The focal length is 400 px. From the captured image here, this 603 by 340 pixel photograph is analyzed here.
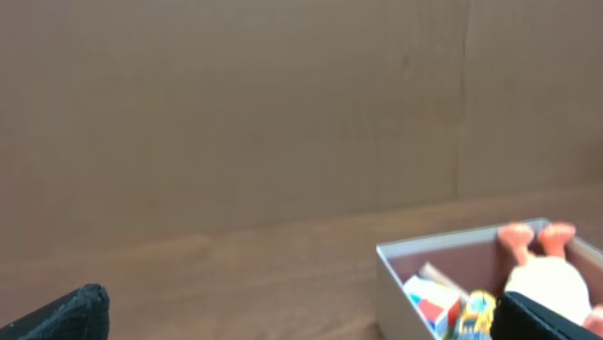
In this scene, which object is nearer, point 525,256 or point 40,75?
point 525,256

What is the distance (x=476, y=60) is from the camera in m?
0.621

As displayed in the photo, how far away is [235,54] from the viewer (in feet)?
1.833

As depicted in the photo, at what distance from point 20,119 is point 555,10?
2.682 feet

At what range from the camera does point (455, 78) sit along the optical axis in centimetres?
62.5

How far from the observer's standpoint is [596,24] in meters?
0.636

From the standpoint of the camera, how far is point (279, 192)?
64.0cm

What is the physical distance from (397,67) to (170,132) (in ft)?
1.170

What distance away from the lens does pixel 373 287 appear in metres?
0.483

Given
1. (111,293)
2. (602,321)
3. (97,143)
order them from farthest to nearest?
1. (97,143)
2. (111,293)
3. (602,321)

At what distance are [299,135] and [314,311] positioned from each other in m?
0.271

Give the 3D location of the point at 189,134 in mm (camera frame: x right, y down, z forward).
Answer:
(-166, -53, 585)

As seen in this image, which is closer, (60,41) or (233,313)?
(233,313)

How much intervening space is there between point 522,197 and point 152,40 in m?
0.651

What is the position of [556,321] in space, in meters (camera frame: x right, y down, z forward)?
(0.049, 0.029, 0.076)

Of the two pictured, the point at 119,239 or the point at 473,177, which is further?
the point at 473,177

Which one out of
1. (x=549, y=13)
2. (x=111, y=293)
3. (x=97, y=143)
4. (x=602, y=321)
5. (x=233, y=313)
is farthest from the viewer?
(x=549, y=13)

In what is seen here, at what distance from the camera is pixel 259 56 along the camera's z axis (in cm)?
56.5

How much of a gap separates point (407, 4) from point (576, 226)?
416 millimetres

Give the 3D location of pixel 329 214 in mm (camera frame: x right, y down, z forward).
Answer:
(47, 74, 666)

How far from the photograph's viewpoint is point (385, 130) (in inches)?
25.00

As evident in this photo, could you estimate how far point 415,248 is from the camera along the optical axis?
1.313 feet

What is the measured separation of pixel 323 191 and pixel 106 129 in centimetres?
34.1
